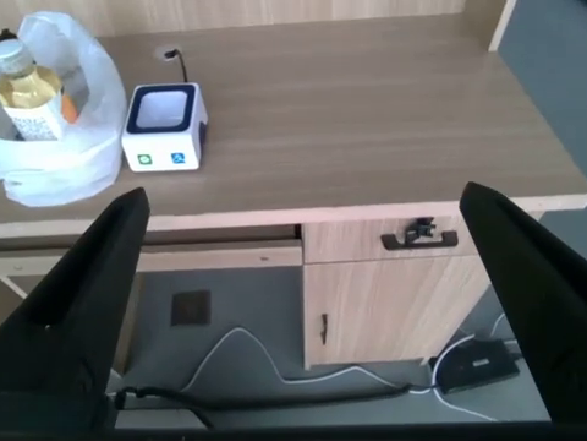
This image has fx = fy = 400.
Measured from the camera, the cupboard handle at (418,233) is 55.2 centimeters away.
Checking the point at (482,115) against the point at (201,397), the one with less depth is the point at (482,115).
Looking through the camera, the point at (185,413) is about 101.7 centimeters away.
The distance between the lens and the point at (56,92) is 44.8 centimeters.
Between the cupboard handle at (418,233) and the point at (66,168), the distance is 46.2 centimeters.
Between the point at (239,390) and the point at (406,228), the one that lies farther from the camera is the point at (239,390).
